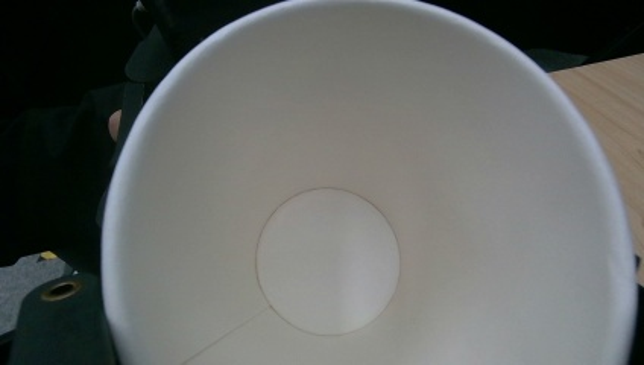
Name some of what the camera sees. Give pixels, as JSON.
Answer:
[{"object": "empty cup", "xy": [327, 257]}]

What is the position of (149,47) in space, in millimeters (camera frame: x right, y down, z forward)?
(-70, -56, 135)

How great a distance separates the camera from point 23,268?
1.162 meters

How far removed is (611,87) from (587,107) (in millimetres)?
52

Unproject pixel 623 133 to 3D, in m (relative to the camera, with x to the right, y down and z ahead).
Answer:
(0.289, -0.048, 0.312)

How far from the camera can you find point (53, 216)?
0.282 meters

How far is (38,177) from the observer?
266 millimetres

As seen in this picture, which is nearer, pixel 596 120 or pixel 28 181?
pixel 28 181

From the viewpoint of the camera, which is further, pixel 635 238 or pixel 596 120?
pixel 596 120

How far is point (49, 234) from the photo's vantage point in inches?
11.58

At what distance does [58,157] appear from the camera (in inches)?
10.36

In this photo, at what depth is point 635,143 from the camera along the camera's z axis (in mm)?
300

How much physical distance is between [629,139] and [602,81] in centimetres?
11.0

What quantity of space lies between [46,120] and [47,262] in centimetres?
120.4

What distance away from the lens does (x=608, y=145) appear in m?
0.305

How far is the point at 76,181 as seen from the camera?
0.270 meters

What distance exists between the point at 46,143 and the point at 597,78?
0.566 m
